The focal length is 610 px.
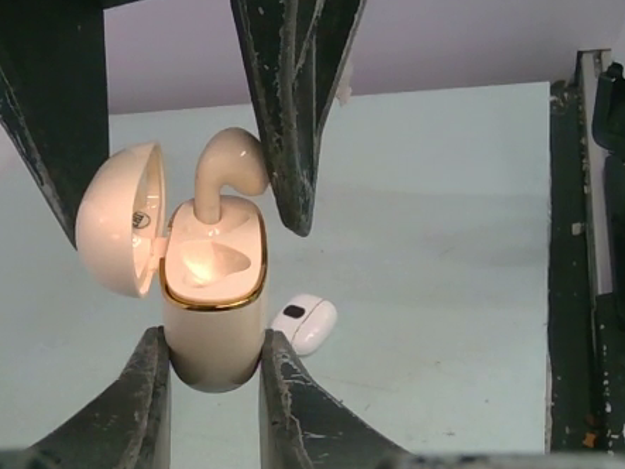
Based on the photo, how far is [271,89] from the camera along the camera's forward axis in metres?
0.13

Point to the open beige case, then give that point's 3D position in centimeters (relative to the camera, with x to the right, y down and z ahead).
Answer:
(210,310), at (-2.0, 1.5, 11.5)

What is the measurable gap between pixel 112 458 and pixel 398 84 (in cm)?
78.4

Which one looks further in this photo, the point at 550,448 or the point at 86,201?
the point at 550,448

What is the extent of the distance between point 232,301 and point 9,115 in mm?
76

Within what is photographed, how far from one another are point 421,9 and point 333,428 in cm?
73.0

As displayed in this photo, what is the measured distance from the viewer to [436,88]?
803mm

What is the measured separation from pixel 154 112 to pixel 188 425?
23.70 inches

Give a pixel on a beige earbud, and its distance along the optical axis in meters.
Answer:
[230, 165], 0.141 meters

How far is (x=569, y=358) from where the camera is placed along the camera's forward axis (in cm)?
44.8

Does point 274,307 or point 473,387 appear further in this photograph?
point 274,307

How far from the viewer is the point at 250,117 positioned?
799mm

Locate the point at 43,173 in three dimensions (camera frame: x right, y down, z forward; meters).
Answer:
(-0.068, -0.016, 0.147)

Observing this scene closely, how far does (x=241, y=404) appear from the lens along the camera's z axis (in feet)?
1.48

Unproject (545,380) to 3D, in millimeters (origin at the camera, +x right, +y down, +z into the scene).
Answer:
(156, 100, 429)

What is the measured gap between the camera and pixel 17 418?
47.9 centimetres

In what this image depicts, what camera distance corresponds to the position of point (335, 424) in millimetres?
87

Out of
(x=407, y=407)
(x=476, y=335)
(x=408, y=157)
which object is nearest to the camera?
(x=407, y=407)

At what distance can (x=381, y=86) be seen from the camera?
0.82 meters
